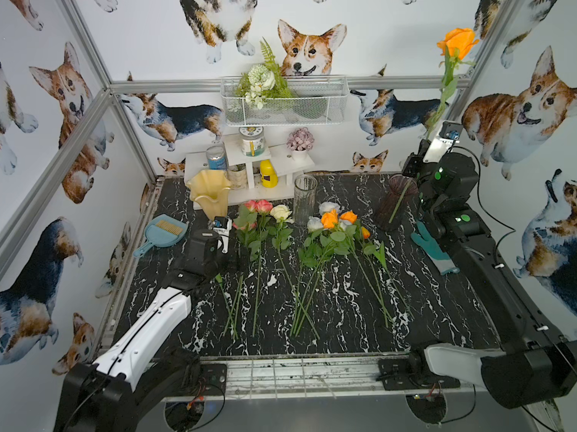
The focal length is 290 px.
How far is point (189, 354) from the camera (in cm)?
68.4
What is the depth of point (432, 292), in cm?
90.8
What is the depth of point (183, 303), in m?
0.55
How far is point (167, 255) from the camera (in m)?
1.01
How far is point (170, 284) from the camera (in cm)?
58.0
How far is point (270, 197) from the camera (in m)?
1.15
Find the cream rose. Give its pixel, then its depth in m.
(281, 214), 1.059 m
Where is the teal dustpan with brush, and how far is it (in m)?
(162, 230), 1.052 m
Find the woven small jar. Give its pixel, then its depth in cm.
(237, 174), 113.7 cm
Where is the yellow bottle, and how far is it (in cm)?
(269, 177), 112.2 cm
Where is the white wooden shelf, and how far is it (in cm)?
(270, 175), 111.2 cm
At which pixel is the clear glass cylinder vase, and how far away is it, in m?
(305, 189), 0.941 m
